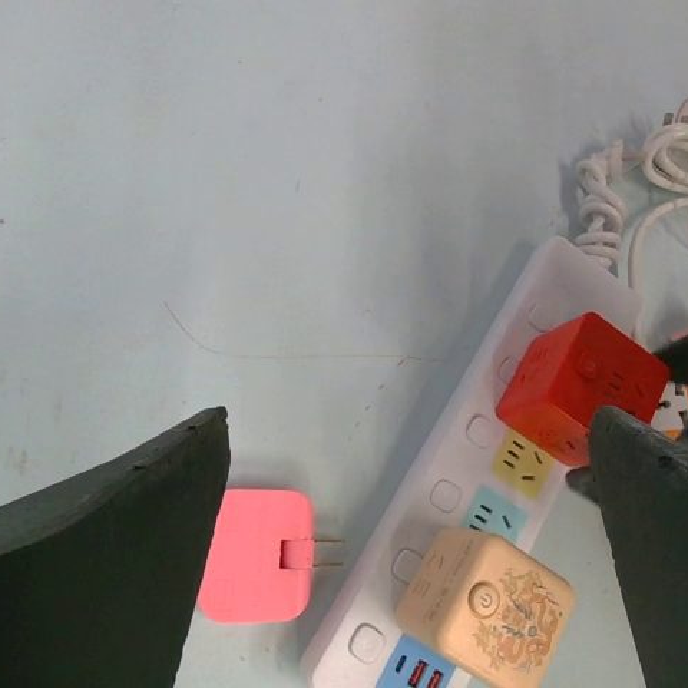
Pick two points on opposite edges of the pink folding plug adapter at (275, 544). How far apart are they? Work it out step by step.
Real size ≈ 6.5 cm
Edge pixels: (257, 622), (288, 491)
Apparent size = sqrt((288 - 257)^2 + (622 - 491)^2) = 135 px
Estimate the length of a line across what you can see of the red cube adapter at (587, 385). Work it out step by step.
Real size ≈ 7.8 cm
Edge pixels: (541, 448), (625, 335)
Apparent size = sqrt((625 - 541)^2 + (448 - 335)^2) = 141 px
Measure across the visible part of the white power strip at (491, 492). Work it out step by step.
Real size ≈ 8.1 cm
Edge pixels: (420, 452), (542, 522)
Apparent size = sqrt((542 - 420)^2 + (522 - 452)^2) = 141 px
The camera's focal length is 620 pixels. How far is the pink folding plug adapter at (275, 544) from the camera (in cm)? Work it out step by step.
Distance from the camera = focal length * real size / apparent size = 620 * 6.5 / 135 = 29.9 cm
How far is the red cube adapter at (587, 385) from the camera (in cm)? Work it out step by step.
Distance from the camera = focal length * real size / apparent size = 620 * 7.8 / 141 = 34.3 cm
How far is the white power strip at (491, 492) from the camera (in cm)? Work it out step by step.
Distance from the camera = focal length * real size / apparent size = 620 * 8.1 / 141 = 35.6 cm
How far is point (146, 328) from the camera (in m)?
0.337
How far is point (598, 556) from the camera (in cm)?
39.0
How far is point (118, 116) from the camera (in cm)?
36.1
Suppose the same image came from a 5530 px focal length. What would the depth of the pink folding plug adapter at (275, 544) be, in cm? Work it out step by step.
Distance from the camera = focal length * real size / apparent size = 5530 * 6.5 / 135 = 266.3 cm
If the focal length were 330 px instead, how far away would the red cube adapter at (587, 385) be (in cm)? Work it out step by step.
Distance from the camera = focal length * real size / apparent size = 330 * 7.8 / 141 = 18.3 cm
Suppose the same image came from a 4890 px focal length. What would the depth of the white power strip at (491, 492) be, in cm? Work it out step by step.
Distance from the camera = focal length * real size / apparent size = 4890 * 8.1 / 141 = 280.9 cm
